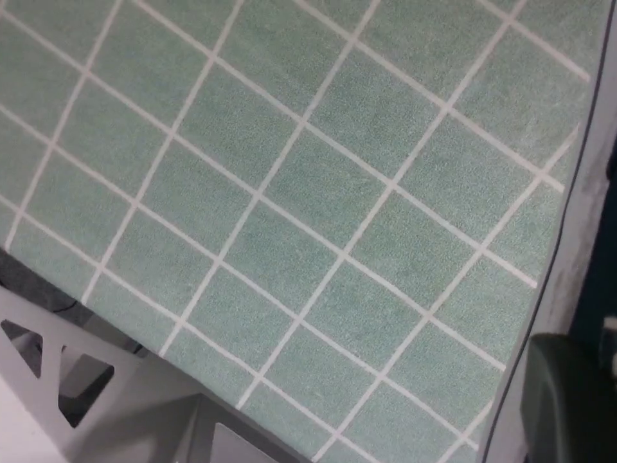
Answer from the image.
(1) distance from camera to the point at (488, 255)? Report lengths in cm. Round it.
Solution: Roughly 25 cm from the viewpoint.
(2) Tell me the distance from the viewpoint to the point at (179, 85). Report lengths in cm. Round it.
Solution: 26 cm or so.
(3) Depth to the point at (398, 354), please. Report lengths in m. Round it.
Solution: The depth is 0.27 m.
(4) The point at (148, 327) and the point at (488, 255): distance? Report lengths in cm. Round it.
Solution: Around 17 cm.
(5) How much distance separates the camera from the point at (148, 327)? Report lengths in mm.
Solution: 302 mm from the camera.
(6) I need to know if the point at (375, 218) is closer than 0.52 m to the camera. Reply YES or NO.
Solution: YES
